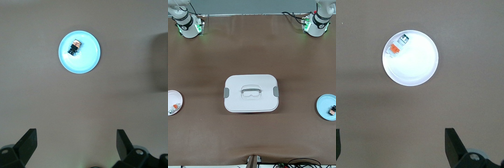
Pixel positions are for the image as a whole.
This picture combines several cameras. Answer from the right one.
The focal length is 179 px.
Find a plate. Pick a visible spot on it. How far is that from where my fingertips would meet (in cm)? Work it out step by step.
Where the fingertips would meet: at (392, 131), depth ≈ 16.4 cm
Plate: at (417, 68), depth ≈ 60.6 cm
Ahead = object depth - fingertip depth = 60.6 - 16.4 = 44.2 cm
Right of the fingertips ≈ 5.7 cm
Down from the fingertips ≈ -5.4 cm
Total distance = √(ahead² + right² + down²) = √(44.2² + 5.7² + (-5.4)²) = 44.9 cm
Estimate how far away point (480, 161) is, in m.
0.100
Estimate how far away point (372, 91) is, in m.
0.617
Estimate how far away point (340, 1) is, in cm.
59.4
